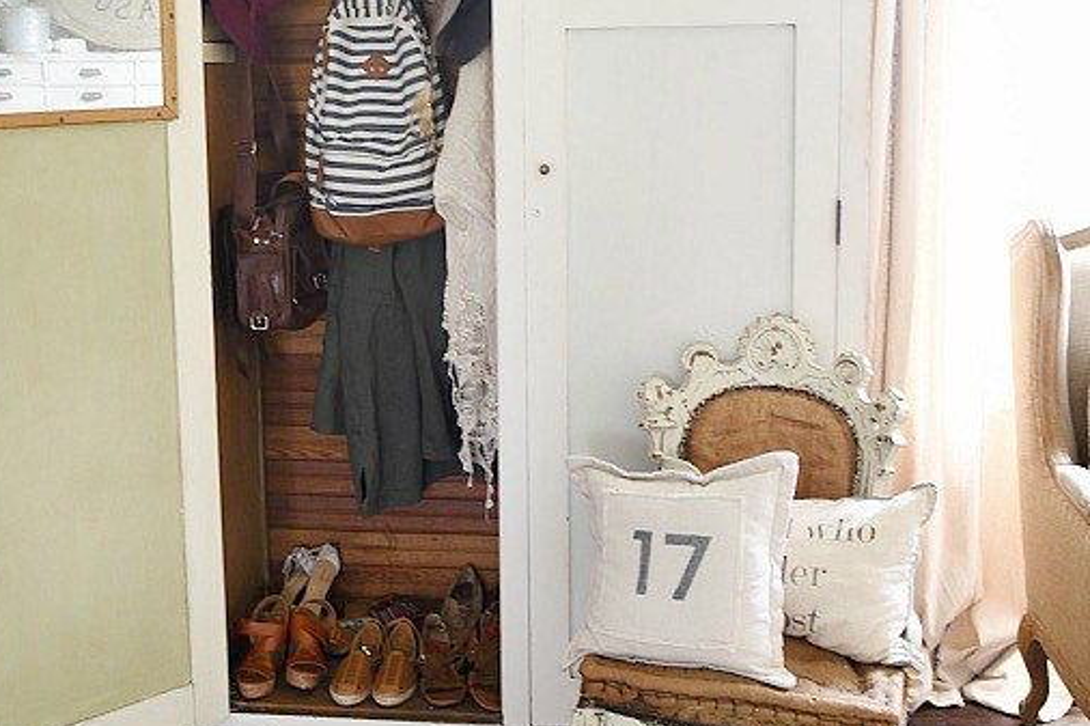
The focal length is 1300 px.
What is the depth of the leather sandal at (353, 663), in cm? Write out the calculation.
Edge pixels: (373, 617), (343, 709)
Physical span ≈ 20.4 cm
Span in pixels = sqrt((373 - 343)^2 + (709 - 617)^2) = 97 px
Distance = focal length * physical span / span in pixels = 1300 * 20.4 / 97 = 273.4 cm
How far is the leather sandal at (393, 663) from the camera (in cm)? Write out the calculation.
Edge pixels: (407, 616), (385, 710)
Physical span ≈ 20.3 cm
Span in pixels = sqrt((407 - 385)^2 + (710 - 616)^2) = 97 px
Distance = focal length * physical span / span in pixels = 1300 * 20.3 / 97 = 272.1 cm
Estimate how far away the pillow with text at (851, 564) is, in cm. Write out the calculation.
Edge pixels: (860, 498), (860, 664)
Physical span ≈ 27.5 cm
Span in pixels = 664 - 498 = 166 px
Distance = focal length * physical span / span in pixels = 1300 * 27.5 / 166 = 215.4 cm
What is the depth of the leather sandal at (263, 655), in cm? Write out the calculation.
Edge pixels: (270, 595), (255, 703)
Physical span ≈ 23.9 cm
Span in pixels = sqrt((270 - 255)^2 + (703 - 595)^2) = 109 px
Distance = focal length * physical span / span in pixels = 1300 * 23.9 / 109 = 285.0 cm
